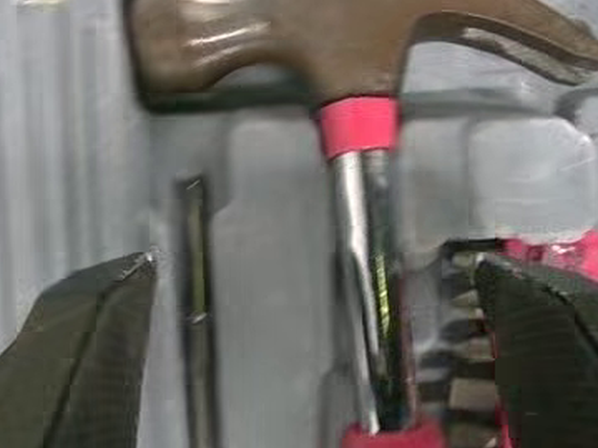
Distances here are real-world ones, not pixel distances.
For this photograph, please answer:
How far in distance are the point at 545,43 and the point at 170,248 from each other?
7.0cm

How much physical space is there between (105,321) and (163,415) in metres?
0.04

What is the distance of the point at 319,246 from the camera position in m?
0.11

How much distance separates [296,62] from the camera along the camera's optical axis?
0.361 ft

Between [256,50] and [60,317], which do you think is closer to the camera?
[60,317]

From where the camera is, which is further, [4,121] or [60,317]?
[4,121]

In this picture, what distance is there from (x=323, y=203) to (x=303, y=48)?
1.02 inches

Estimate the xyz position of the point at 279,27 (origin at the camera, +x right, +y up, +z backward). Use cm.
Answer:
(-0.3, 3.3, -11.0)

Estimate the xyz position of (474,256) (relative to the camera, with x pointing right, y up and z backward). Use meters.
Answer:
(0.030, -0.006, -0.116)

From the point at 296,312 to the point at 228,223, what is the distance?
0.02m

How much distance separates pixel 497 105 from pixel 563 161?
0.59 inches

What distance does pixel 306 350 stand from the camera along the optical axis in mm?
113

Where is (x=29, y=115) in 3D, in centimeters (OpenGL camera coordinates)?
(-4.5, 1.8, -10.8)

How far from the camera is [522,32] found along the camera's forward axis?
0.345ft

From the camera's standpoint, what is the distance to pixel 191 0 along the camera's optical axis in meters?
0.11

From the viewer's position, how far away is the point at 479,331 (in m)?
0.12

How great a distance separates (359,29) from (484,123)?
0.088ft

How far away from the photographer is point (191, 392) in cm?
11.1

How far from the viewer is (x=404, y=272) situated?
0.11m

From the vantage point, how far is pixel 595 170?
0.12 m

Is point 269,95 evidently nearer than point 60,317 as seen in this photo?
No
